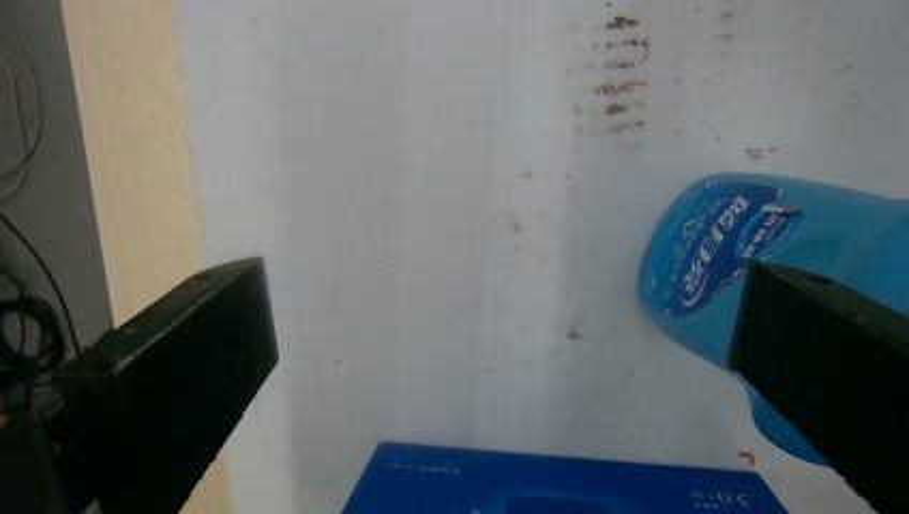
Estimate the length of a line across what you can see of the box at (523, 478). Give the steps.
Real span ~ 24.4 cm
Opposite edges: (361, 478), (760, 478)
Span in the image = 760 - 361 = 399 px
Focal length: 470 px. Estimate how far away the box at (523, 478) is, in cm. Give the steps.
Depth = focal length * real span / span in the image = 470 * 24.4 / 399 = 28.7 cm
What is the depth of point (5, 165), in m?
1.135
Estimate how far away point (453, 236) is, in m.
0.287
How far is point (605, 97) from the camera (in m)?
0.260
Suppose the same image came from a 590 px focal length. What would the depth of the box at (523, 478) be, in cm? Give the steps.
Depth = focal length * real span / span in the image = 590 * 24.4 / 399 = 36.1 cm
